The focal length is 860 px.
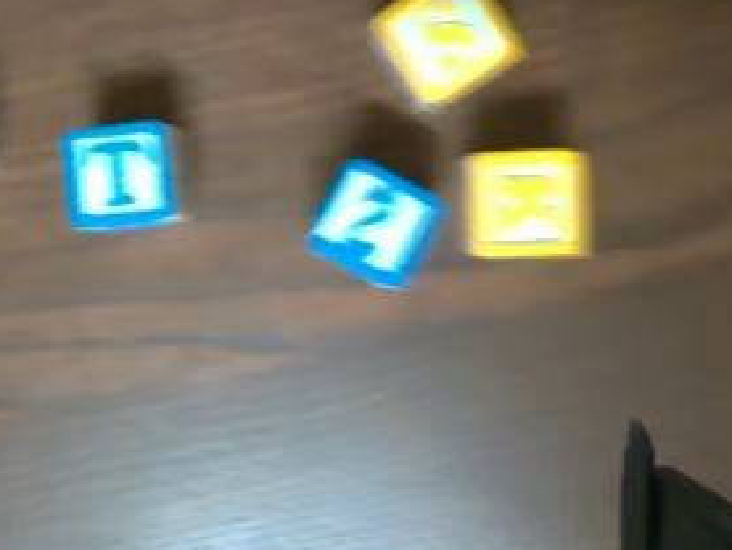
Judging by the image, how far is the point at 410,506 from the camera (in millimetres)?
292

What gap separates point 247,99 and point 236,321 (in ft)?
0.241

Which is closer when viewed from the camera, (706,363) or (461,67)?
(461,67)

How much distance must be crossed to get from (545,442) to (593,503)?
0.084 ft

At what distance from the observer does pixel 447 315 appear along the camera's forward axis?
11.26 inches

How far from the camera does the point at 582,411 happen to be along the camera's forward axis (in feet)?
0.952

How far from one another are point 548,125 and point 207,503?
16.9 cm

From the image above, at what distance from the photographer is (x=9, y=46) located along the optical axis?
0.895 feet

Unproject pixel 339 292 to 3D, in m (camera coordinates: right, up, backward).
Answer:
(-0.009, -0.006, -0.284)

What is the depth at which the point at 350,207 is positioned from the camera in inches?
9.93

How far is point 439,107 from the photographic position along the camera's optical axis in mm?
278

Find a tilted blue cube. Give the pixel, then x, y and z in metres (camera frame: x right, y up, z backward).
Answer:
[368,218], at (0.000, 0.017, -0.252)

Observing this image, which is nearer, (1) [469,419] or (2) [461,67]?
(2) [461,67]

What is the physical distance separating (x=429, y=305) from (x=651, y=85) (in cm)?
9.8

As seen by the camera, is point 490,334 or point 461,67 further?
point 490,334

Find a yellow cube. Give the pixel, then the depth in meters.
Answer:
(527, 202), 0.253 meters

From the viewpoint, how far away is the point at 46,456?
288 mm

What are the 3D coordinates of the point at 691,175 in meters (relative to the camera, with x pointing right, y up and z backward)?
(0.102, 0.032, -0.283)

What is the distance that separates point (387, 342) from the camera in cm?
28.6
